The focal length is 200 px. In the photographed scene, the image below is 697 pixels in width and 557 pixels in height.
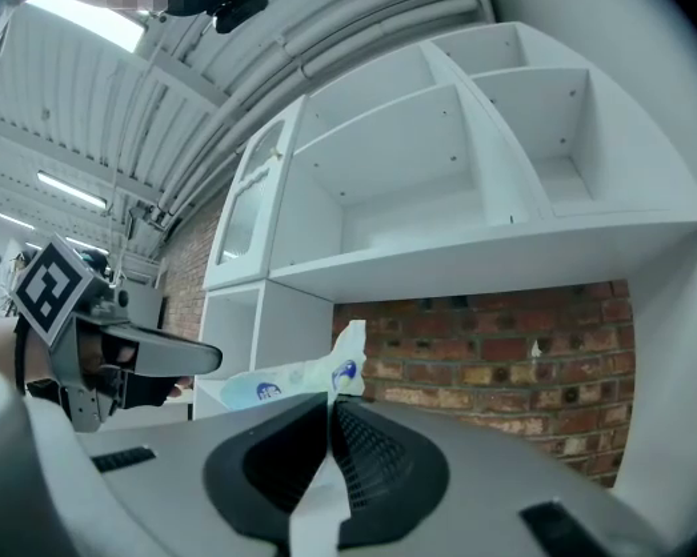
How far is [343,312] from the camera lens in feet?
1.918

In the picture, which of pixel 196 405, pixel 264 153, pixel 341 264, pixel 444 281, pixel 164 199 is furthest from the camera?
pixel 164 199

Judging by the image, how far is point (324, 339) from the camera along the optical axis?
0.469m

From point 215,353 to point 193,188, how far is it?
231.2cm

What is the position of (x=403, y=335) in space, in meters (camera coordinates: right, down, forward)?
(0.140, 0.142, 0.492)

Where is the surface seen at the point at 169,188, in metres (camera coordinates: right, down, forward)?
(-1.843, -0.993, 1.574)

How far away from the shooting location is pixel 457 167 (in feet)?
1.455

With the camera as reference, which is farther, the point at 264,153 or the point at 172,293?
the point at 172,293

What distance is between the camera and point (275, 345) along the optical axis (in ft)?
1.111

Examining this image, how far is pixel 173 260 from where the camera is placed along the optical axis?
203.6 cm

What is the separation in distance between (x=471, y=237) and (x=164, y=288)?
10.100ft

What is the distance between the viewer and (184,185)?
1658 millimetres

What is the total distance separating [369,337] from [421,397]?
20.2cm

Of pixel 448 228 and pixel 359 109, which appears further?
pixel 359 109

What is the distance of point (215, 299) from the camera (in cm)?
47.3

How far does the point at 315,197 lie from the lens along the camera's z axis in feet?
1.653

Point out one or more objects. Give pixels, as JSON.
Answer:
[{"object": "pack", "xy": [344, 355]}]

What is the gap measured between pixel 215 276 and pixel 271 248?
21.1 cm
